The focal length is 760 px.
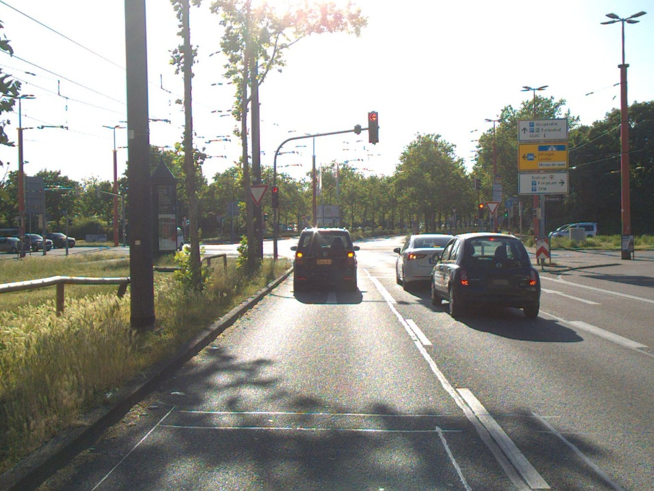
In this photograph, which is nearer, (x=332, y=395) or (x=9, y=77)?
(x=9, y=77)

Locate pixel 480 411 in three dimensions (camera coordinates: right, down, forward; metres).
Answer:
(1.35, 1.39, 6.65)

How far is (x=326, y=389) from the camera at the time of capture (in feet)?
24.7

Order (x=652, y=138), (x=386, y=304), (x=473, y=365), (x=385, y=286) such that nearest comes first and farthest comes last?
(x=473, y=365)
(x=386, y=304)
(x=385, y=286)
(x=652, y=138)

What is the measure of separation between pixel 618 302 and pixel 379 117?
46.7ft

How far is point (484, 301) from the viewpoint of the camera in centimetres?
1373

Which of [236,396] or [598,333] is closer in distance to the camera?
[236,396]

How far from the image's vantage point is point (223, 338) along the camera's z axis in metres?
11.0

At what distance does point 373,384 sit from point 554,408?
6.19 feet

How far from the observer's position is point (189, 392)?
23.9ft

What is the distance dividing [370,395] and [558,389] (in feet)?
6.67

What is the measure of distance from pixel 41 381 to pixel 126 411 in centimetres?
72

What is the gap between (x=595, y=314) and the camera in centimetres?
1431

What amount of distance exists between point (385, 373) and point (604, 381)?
2.32 m

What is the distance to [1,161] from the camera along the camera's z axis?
5.68 metres

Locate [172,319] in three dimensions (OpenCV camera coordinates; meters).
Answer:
(-2.35, 1.07, 11.53)

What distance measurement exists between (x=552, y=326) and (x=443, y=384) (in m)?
5.46

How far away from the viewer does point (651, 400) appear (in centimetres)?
702

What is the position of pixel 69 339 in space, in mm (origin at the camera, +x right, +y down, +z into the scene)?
(-2413, 843, 7132)

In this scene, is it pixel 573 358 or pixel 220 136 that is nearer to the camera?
pixel 573 358

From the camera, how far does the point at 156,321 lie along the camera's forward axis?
35.0 ft

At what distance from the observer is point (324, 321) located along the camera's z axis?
1308cm

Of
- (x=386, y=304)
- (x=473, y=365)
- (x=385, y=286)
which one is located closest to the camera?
(x=473, y=365)
